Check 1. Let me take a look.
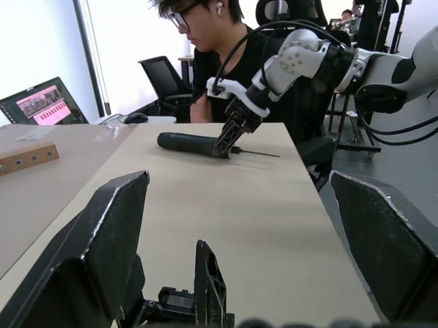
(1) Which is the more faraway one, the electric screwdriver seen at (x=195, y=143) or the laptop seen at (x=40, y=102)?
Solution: laptop
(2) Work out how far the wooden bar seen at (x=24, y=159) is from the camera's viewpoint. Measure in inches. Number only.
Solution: 20.3
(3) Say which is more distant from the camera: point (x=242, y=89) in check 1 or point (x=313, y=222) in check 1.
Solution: point (x=242, y=89) in check 1
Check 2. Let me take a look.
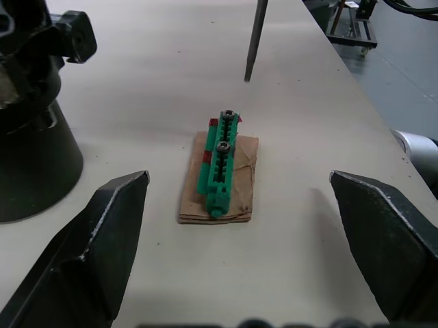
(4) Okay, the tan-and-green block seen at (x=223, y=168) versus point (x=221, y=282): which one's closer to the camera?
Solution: point (x=221, y=282)
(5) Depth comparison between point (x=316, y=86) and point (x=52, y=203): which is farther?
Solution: point (x=316, y=86)
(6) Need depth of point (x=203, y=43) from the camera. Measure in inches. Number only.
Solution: 8.5
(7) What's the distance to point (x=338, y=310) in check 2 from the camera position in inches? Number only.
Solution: 3.2
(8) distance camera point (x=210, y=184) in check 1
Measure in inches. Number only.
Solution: 18.1
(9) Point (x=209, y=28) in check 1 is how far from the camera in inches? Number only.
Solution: 31.9
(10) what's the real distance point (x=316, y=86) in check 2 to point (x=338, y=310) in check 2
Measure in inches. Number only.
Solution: 5.3
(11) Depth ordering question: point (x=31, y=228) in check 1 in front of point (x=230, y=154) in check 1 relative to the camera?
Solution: Yes.
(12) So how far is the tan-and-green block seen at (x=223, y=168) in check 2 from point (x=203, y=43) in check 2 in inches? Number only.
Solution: 5.7
